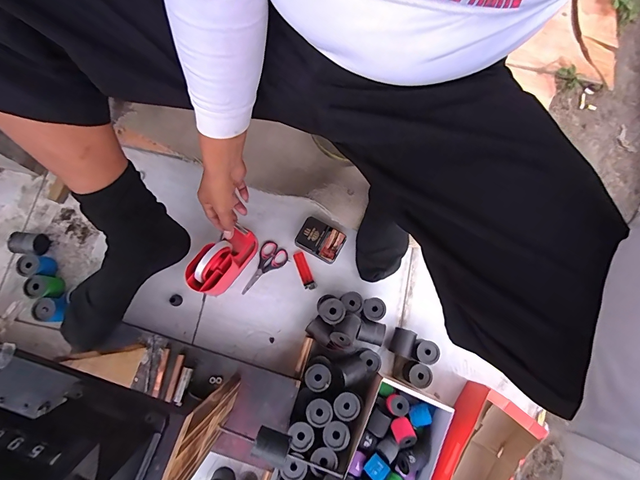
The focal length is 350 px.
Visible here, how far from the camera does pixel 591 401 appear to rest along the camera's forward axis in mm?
211

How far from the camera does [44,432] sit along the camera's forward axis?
26.8cm

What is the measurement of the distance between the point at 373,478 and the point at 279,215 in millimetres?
504

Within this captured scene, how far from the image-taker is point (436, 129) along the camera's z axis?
1.282 feet

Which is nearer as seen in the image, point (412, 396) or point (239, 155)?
point (239, 155)

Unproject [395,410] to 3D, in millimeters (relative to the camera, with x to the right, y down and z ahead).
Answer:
(132, 296, 611)

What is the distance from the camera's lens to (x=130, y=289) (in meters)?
0.626

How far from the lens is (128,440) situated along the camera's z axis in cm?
28.7

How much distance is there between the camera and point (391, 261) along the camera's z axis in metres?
0.712

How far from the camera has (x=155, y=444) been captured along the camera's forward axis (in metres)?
0.297

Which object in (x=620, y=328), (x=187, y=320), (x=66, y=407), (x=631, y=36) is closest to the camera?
(x=620, y=328)

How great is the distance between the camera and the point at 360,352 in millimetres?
656

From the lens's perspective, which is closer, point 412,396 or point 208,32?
point 208,32

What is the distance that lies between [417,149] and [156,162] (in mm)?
590

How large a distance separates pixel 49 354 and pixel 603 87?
1.360m

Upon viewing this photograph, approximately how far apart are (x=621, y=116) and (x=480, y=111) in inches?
30.16

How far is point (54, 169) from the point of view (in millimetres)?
474

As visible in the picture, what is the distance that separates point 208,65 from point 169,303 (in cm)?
48.2

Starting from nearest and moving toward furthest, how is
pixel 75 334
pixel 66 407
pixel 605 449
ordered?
pixel 605 449, pixel 66 407, pixel 75 334

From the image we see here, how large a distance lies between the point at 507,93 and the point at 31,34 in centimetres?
51.1

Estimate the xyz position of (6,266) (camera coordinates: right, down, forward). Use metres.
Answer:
(-0.632, 0.053, 0.708)

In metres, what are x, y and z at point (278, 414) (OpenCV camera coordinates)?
(-0.072, 0.302, 0.607)
